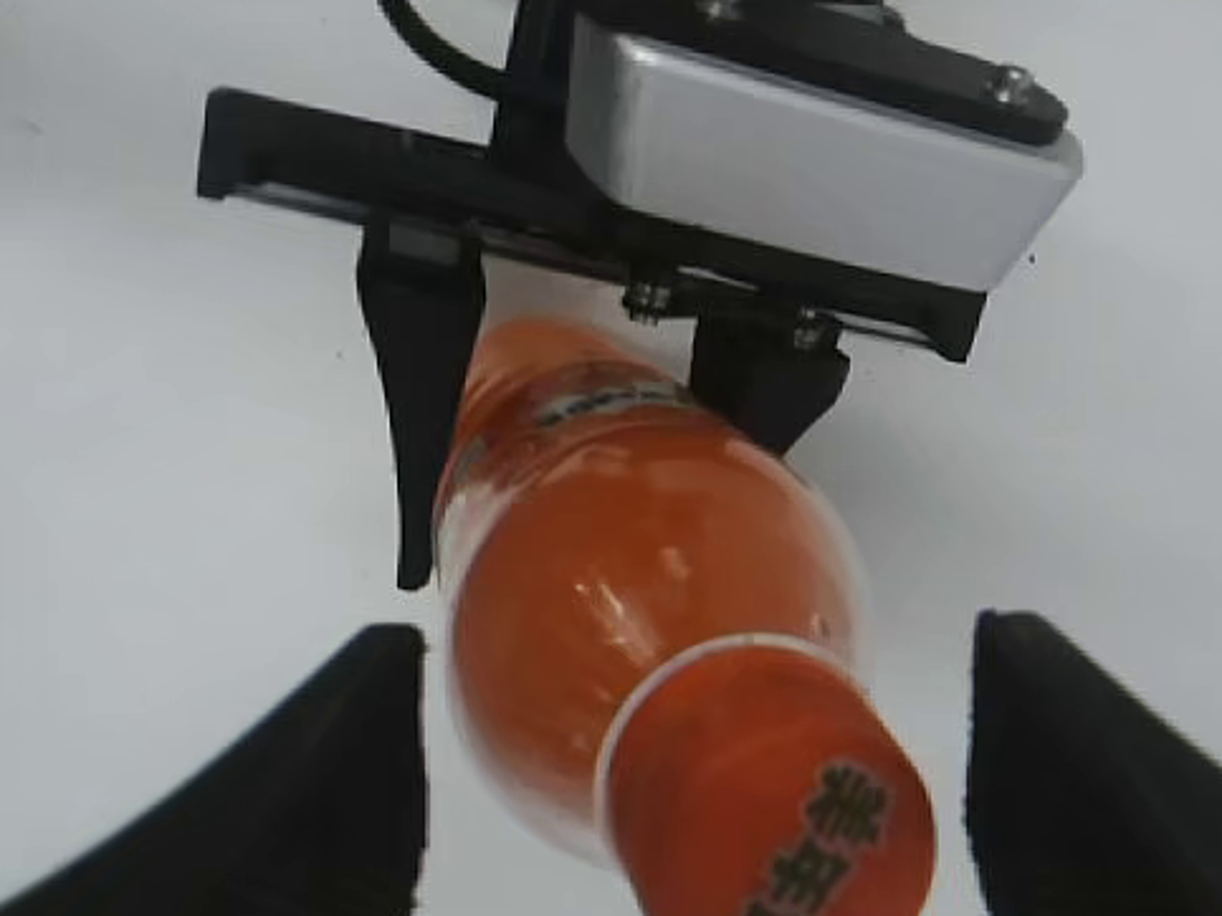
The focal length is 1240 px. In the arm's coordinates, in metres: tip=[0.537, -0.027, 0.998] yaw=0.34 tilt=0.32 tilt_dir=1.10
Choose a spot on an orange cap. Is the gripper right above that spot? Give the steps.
Orange cap: at (780, 859)
Going straight down, the gripper lands at: (707, 717)
Error right in the picture ≈ 0.004 m
Error up in the picture ≈ -0.010 m
Picture right, in the arm's axes = (cos(yaw), sin(yaw)) = (cos(0.34), sin(0.34)) = (0.943, 0.333)
Picture up, in the arm's axes = (-sin(yaw), cos(yaw)) = (-0.333, 0.943)
Move = error right * picture right + error up * picture up = 0.004 * (0.943, 0.333) + (-0.010) * (-0.333, 0.943) = (0.007, -0.008) m
Goal = tip + move = (0.537, -0.027) + (0.007, -0.008) = (0.544, -0.035) m
Length of the move = sqrt(0.007^2 + (-0.008)^2) = 0.011 m
Lined up (within 0.02 m)? 0.011 < 0.02, so yes
